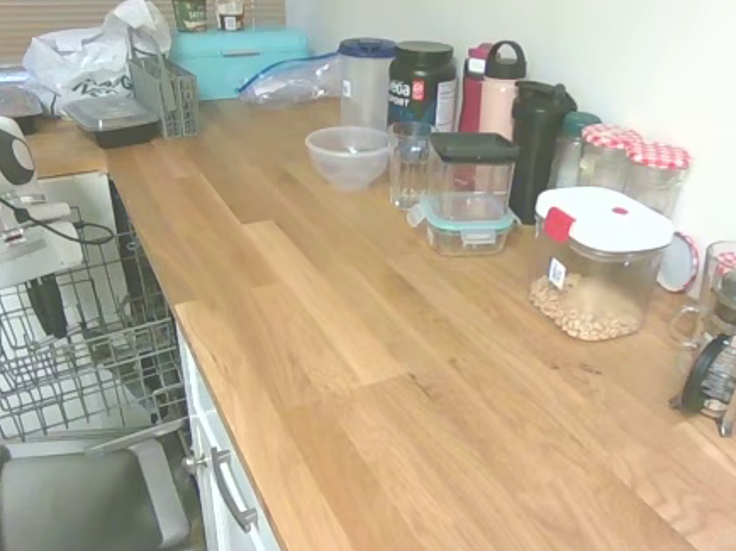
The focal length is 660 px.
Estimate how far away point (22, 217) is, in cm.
98.7
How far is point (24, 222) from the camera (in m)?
0.987
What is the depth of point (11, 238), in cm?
102.0
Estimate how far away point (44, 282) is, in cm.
103.2
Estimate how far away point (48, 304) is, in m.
1.039
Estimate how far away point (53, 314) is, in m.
1.047
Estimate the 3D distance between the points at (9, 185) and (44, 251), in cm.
10.9
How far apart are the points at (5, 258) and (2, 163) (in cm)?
20.4
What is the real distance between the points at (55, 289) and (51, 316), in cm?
4.3
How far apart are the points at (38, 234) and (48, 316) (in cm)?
13.3
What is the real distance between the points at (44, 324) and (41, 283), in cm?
6.8
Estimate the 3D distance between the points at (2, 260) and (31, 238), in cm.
10.3
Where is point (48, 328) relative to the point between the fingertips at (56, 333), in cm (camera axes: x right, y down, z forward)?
-1.0, -0.9, -0.7
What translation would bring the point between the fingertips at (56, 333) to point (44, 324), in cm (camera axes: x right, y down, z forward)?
-1.5, -1.4, -0.8
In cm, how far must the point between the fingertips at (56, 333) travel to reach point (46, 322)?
2.2
